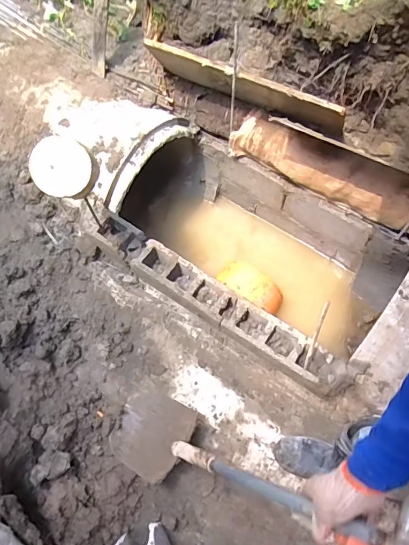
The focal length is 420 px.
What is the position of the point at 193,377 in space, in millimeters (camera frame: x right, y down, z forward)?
(-37, 349, 1388)

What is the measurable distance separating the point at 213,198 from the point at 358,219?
2.502 ft

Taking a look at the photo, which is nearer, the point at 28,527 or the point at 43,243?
the point at 28,527

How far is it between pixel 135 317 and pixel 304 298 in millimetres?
1017

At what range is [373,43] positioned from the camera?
56.83 inches

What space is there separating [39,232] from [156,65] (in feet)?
2.808

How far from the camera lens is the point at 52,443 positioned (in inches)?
47.32

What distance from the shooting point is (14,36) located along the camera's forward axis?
6.243 ft

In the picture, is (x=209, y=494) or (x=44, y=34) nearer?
(x=209, y=494)

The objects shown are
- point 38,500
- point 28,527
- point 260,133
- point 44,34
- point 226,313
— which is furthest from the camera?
point 44,34

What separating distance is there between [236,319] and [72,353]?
559mm

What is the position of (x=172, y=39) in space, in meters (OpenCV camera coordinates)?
(-0.147, -1.054, 1.889)

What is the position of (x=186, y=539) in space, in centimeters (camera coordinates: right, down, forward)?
(-5.2, 75.0, 116.9)

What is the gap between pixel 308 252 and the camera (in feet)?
6.934

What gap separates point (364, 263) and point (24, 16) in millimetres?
1914

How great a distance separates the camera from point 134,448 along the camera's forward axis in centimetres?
122.0

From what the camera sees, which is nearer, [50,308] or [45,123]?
[50,308]

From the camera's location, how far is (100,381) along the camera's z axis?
136.4 centimetres

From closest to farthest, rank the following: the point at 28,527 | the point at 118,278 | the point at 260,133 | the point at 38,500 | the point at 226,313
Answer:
1. the point at 28,527
2. the point at 38,500
3. the point at 226,313
4. the point at 118,278
5. the point at 260,133

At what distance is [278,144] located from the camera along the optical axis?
1.650 m

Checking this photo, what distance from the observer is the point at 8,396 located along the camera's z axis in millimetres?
1250

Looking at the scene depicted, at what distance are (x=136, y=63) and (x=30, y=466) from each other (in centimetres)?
158.9

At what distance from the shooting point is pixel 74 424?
4.086ft
